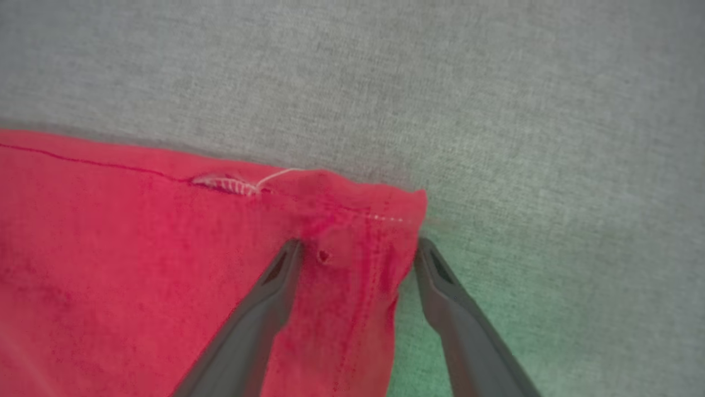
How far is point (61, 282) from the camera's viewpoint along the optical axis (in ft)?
0.348

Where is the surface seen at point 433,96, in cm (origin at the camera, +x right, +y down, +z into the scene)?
(3.6, -4.6, 12.2)

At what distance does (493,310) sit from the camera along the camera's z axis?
0.382 feet

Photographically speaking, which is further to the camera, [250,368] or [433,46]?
[433,46]

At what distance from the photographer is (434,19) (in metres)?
0.125

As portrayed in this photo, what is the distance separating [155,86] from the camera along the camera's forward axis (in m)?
0.124

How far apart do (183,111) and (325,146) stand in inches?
2.66

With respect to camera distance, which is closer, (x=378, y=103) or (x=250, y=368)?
(x=250, y=368)

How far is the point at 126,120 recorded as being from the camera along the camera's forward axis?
123 millimetres

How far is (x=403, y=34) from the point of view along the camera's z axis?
12.5 centimetres

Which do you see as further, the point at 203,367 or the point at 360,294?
the point at 360,294

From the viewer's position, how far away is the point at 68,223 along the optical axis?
109 millimetres

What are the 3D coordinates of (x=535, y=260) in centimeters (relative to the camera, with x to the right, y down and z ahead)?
(8.0, 2.7, 11.8)

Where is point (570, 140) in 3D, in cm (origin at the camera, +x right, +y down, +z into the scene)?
(9.8, -2.6, 12.0)

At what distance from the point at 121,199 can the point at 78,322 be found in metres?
0.053

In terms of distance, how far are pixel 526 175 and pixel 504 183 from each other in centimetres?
1.1

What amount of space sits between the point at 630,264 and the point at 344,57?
0.160 m

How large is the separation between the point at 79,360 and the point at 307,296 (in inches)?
3.85

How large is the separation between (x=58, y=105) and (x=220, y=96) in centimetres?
8.3

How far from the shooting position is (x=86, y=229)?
0.356 ft

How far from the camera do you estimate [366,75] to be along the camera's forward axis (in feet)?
0.404
